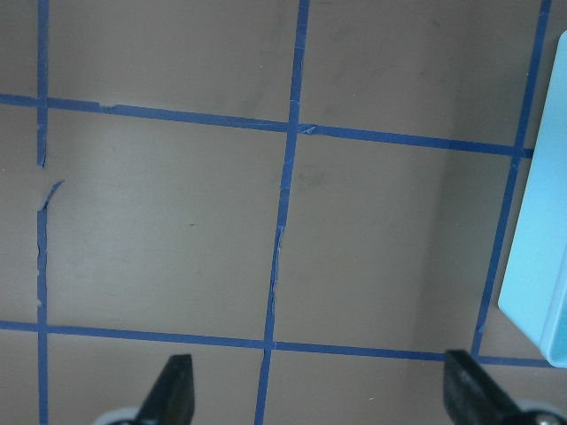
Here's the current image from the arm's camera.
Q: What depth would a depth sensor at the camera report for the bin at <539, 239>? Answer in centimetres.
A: 40.1
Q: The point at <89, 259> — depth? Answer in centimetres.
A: 43.4
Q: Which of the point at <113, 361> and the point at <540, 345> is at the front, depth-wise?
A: point at <540, 345>
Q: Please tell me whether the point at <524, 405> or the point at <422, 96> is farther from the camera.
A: point at <524, 405>
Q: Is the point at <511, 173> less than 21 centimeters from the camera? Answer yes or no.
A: no
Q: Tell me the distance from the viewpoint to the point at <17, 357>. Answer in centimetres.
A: 45.2
